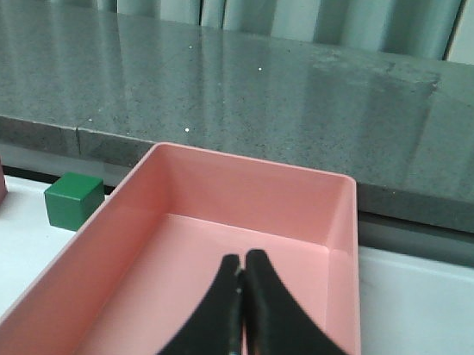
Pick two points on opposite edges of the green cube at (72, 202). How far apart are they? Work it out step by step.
Physical size: about 6.6 cm
Endpoints: (67, 228), (78, 174)
Apparent size = sqrt((78 - 67)^2 + (228 - 174)^2) = 55 px
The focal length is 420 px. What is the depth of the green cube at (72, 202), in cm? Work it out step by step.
Distance from the camera = focal length * physical size / apparent size = 420 * 6.6 / 55 = 50.4 cm
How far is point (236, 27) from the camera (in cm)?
108.7
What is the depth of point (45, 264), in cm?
46.5
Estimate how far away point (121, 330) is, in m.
0.39
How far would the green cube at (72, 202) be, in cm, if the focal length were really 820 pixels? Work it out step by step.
Distance from the camera = focal length * physical size / apparent size = 820 * 6.6 / 55 = 98.4 cm
